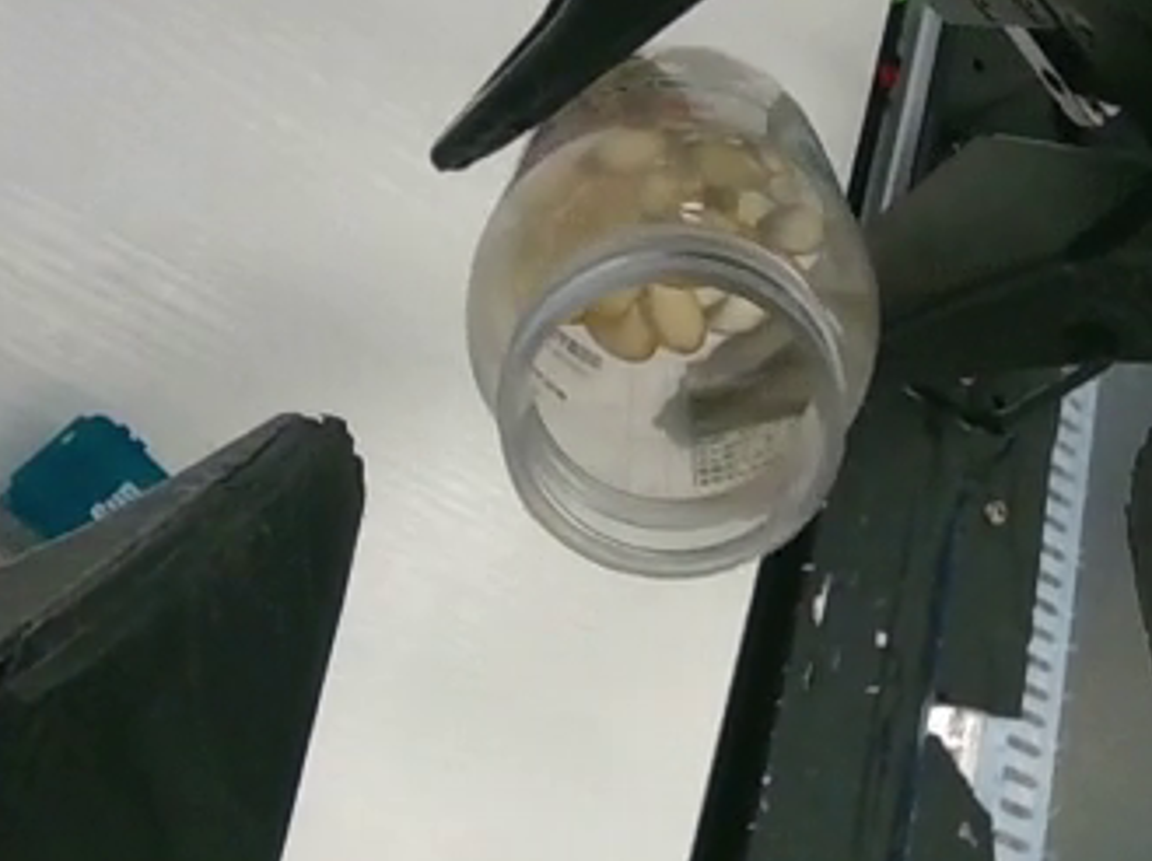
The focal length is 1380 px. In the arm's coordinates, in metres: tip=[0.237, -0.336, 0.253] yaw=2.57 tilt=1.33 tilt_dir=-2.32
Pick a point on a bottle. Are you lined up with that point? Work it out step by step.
Bottle: at (670, 320)
Where the gripper would land, going straight down: (739, 445)
Error right in the image ≈ -0.011 m
Error up in the image ≈ 0.011 m
Image right, in the arm's axes = (cos(yaw), sin(yaw)) = (cos(2.57), sin(2.57)) = (-0.841, 0.541)
Image up, in the arm's axes = (-sin(yaw), cos(yaw)) = (-0.541, -0.841)
Move = error right × image right + error up × image up = -0.011 × (-0.841, 0.541) + 0.011 × (-0.541, -0.841) = (0.003, -0.015) m
Goal = tip + move = (0.237, -0.336) + (0.003, -0.015) = (0.240, -0.351) m
Distance to move = √(0.003² + (-0.015)²) = 0.015 m
Lined up (within 0.02 m)? 0.015 < 0.02, so yes
